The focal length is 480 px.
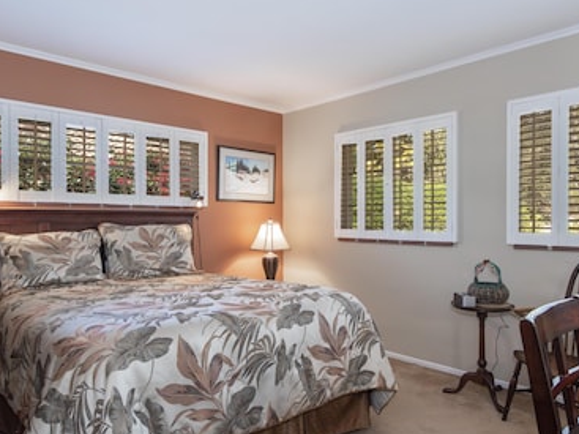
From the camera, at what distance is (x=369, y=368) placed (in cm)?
259

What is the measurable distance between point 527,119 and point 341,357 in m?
2.14

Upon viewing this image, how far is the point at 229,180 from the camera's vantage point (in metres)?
4.67

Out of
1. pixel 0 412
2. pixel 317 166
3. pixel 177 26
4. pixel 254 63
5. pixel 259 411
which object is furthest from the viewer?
pixel 317 166

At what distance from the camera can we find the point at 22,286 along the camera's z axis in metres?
2.96

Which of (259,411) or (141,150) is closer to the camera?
(259,411)

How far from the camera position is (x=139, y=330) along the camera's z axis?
1867 mm

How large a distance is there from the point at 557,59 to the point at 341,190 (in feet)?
6.57

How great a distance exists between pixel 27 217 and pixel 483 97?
337cm

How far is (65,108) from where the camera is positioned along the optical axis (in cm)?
368

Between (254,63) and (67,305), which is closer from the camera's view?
(67,305)

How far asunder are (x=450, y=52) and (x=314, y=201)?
1857 mm

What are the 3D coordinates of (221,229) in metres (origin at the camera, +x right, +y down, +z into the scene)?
(-0.64, 0.13, 4.60)

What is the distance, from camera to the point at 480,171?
3588 mm

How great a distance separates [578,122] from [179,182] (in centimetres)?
306

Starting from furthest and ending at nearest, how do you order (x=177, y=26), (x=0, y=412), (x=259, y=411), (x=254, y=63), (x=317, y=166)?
(x=317, y=166) → (x=254, y=63) → (x=177, y=26) → (x=0, y=412) → (x=259, y=411)

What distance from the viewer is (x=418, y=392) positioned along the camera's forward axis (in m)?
3.28

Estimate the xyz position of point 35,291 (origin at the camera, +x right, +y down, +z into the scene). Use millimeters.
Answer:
(-1498, 444, 2863)

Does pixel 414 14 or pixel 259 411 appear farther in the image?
pixel 414 14

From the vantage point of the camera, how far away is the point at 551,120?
322cm

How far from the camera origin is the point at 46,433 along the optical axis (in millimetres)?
1663

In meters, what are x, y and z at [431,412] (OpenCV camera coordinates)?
(0.89, 1.22, 2.92)

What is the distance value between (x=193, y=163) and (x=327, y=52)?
1.56 m
